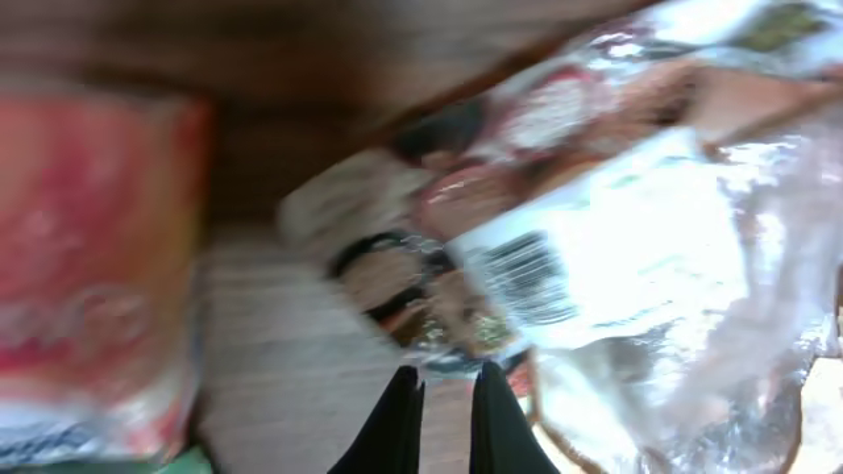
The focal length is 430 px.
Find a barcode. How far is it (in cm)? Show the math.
Location: (522, 265)
Endpoints: (498, 297), (562, 270)
Size in pixels = sqrt((562 - 498)^2 + (297 - 270)^2) = 69 px
Real size ≈ 1.4 cm
Depth = focal length * real size / size in pixels = 430 * 1.4 / 69 = 8.7 cm
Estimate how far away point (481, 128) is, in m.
0.080
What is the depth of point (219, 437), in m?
0.121
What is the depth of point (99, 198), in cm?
6.5
